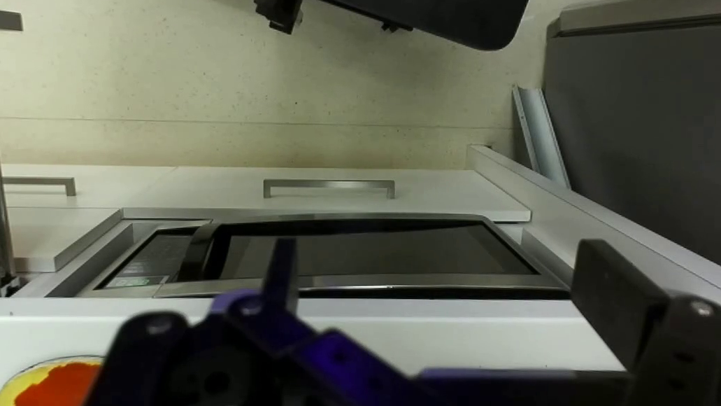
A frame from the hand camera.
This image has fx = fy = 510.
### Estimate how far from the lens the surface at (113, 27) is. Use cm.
107.9cm, roughly.

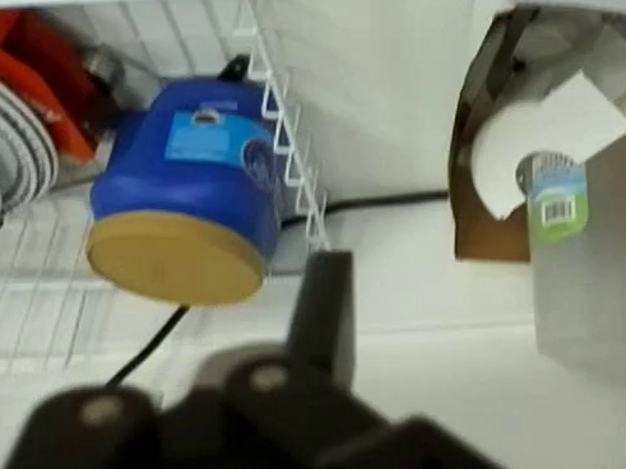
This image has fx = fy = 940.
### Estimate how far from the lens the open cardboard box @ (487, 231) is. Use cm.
88.0cm, roughly.

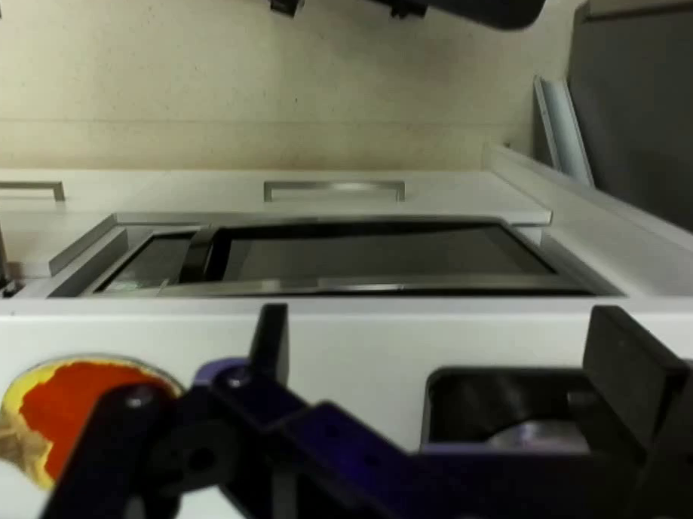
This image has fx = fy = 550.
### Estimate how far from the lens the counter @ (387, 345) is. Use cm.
46.9cm, roughly.

